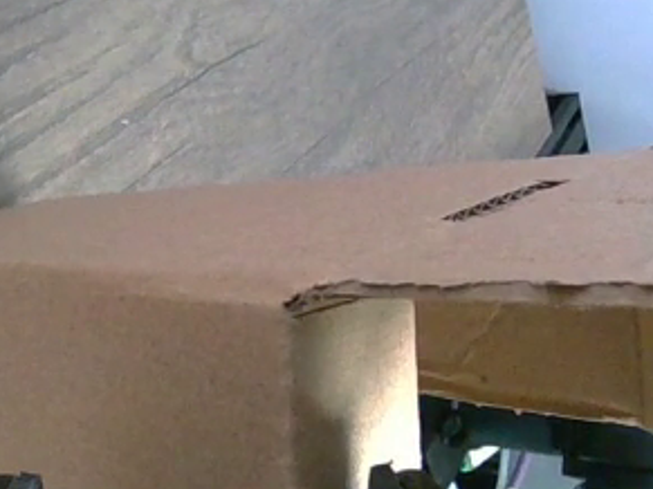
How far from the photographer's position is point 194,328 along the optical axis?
95 millimetres

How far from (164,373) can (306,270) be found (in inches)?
0.79

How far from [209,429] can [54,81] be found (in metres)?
0.217

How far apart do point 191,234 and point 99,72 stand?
0.189 meters

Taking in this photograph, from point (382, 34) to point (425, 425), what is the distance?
21.2 centimetres

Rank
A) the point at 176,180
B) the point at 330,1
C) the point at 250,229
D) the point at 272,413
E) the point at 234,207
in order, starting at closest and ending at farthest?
1. the point at 272,413
2. the point at 250,229
3. the point at 234,207
4. the point at 176,180
5. the point at 330,1

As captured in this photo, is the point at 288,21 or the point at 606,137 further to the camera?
the point at 606,137

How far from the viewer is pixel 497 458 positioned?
0.581m

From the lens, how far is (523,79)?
649 millimetres

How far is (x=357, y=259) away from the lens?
0.099 metres

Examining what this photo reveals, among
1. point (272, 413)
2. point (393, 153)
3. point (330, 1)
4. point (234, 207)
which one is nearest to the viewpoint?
point (272, 413)

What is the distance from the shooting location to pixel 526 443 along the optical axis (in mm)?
492

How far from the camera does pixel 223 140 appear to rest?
14.12 inches

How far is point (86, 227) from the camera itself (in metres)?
0.155

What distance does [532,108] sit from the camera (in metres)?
0.666

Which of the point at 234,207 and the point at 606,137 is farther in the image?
the point at 606,137

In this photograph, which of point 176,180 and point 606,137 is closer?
point 176,180

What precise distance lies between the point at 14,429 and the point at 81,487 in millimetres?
17

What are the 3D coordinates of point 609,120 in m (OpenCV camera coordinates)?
(0.225, -0.101, 0.742)

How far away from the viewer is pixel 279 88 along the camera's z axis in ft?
1.292

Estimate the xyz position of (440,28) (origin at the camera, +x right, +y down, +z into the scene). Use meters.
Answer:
(0.067, -0.129, 0.533)

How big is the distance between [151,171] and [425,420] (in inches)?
9.52

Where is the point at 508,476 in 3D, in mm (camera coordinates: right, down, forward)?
(114, 149, 593)
